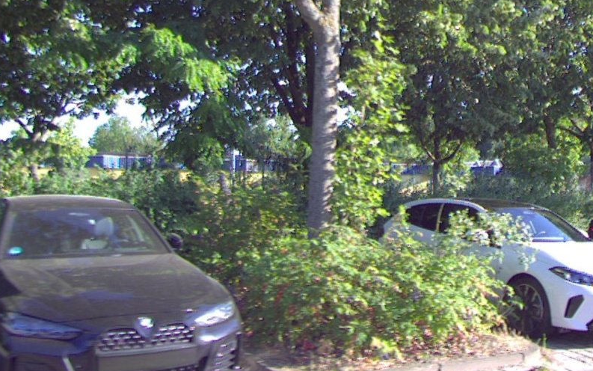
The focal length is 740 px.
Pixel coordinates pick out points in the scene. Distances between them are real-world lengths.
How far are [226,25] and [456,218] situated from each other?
8757mm

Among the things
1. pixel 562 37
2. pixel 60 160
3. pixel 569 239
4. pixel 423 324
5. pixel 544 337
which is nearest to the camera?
pixel 423 324

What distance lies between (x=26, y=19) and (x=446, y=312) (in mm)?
14845

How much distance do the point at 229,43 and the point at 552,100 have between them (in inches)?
406

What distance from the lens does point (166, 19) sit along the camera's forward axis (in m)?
13.6

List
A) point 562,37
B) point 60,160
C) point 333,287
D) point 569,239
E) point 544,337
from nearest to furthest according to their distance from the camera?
1. point 333,287
2. point 544,337
3. point 569,239
4. point 60,160
5. point 562,37

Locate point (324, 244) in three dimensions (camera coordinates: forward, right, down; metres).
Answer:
(7.11, 0.29, 0.56)

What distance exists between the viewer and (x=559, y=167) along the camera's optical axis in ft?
58.8

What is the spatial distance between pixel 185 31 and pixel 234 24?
915mm

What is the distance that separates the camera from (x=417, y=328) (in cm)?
712

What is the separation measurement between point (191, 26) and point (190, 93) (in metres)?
1.19

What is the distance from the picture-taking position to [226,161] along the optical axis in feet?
44.6

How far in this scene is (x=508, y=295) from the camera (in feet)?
25.7

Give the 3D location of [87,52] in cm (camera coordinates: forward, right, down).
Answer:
(1263, -350, -215)

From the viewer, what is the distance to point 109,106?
35045 millimetres

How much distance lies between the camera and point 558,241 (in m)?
8.47

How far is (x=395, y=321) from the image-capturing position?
673 cm

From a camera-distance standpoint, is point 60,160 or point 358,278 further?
point 60,160

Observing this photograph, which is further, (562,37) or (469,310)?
(562,37)

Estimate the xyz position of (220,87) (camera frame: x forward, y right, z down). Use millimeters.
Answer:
(14405, -1449, -1833)

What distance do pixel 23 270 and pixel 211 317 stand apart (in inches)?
79.4

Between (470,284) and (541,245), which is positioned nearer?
(470,284)

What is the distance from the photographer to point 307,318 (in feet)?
23.0
